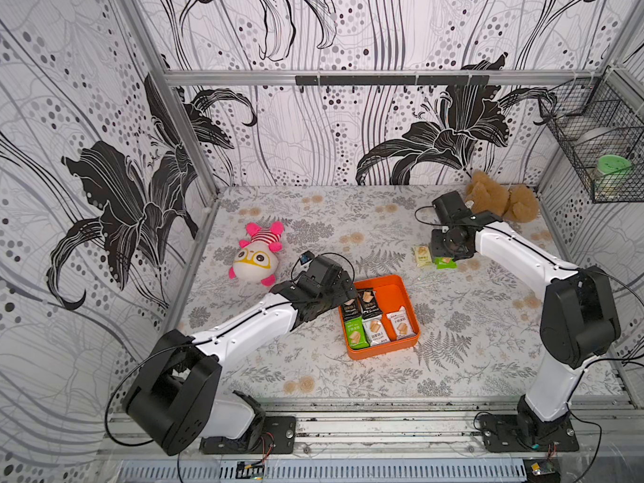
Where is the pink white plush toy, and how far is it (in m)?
(254, 257), 0.964 m
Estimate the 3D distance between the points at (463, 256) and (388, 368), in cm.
33.1
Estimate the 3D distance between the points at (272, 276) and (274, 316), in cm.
42.7
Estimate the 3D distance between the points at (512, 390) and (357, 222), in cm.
63.2
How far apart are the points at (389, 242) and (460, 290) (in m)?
0.26
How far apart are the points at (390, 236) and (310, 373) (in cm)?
47.1
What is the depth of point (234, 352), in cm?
48.9
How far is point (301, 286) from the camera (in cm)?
68.7
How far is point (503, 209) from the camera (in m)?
1.10
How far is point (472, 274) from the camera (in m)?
1.01
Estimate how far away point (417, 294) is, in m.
0.97
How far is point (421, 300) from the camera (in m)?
0.96
